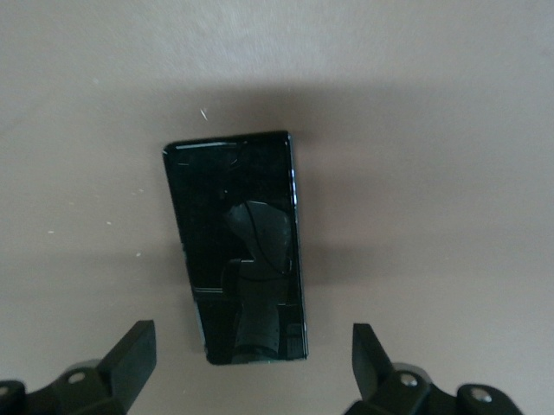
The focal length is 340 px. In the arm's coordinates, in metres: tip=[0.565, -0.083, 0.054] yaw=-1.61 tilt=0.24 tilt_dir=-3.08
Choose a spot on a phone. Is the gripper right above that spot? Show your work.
Phone: at (235, 246)
Going straight down, the gripper lands at: (259, 281)
Error right in the picture ≈ -0.013 m
Error up in the picture ≈ 0.024 m
Picture right, in the arm's axes = (cos(yaw), sin(yaw)) = (cos(-1.61), sin(-1.61)) = (-0.039, -0.999)
Picture up, in the arm's axes = (-sin(yaw), cos(yaw)) = (0.999, -0.039)
Move = error right × picture right + error up × picture up = -0.013 × (-0.039, -0.999) + 0.024 × (0.999, -0.039) = (0.024, 0.012) m
Target = tip + move = (0.565, -0.083) + (0.024, 0.012) = (0.589, -0.071) m
Length of the move = √(0.024² + 0.012²) = 0.027 m
Lined up (within 0.02 m)? 0.027 ≥ 0.02, so no
